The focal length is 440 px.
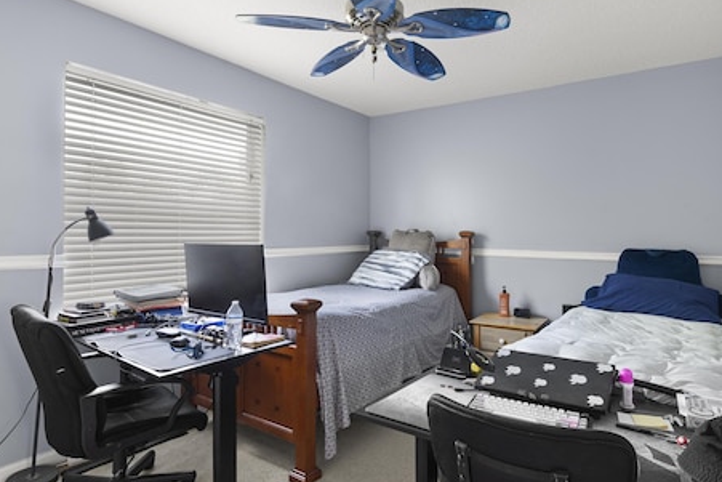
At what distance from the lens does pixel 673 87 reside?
3272 millimetres

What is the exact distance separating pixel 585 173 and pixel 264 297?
289cm

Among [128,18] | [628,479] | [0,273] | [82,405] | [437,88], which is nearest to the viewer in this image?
[628,479]

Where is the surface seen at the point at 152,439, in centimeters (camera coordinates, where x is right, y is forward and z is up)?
(-88, 189, -84)

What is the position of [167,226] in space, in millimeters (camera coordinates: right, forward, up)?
(-1307, 3048, 95)

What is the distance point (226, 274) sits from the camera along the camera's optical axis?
225cm

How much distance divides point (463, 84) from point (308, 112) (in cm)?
139

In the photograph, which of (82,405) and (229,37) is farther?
(229,37)

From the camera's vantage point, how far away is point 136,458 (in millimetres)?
2486

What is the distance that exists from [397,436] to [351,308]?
2.76ft

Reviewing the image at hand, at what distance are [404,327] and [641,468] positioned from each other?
7.22 ft

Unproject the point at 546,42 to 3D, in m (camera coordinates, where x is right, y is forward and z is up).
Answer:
(1.24, 2.91, 1.32)

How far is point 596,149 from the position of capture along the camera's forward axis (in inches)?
141

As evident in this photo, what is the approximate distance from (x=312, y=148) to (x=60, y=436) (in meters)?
2.93

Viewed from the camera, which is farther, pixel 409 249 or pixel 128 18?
pixel 409 249

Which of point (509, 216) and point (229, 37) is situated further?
point (509, 216)

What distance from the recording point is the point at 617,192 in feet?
11.4

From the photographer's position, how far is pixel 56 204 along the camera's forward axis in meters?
2.48

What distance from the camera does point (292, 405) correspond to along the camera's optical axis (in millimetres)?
2304

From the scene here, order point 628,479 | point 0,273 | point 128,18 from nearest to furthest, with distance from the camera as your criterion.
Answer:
point 628,479 → point 0,273 → point 128,18

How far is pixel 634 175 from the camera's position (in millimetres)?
3414

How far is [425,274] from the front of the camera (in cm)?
385

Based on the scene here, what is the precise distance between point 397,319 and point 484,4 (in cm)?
203
